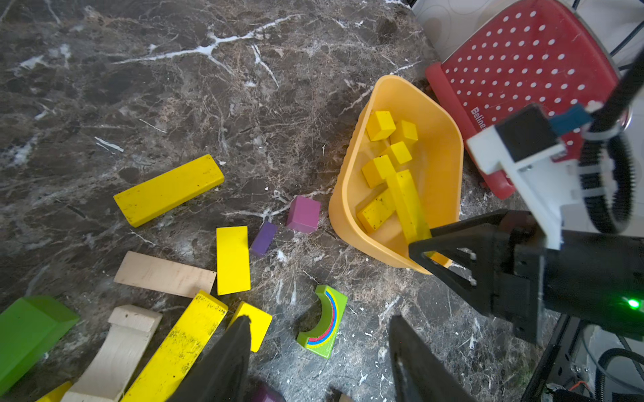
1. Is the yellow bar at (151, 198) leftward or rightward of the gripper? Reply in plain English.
In this image, the yellow bar at (151, 198) sits on the gripper's left.
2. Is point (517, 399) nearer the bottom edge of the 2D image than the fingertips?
Yes.
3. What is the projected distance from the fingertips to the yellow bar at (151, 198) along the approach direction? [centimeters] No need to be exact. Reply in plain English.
Along the gripper's pointing direction, the yellow bar at (151, 198) lies ahead of the fingertips by 13 cm.
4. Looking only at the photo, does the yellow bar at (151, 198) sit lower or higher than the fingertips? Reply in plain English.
The yellow bar at (151, 198) is higher in the photo.
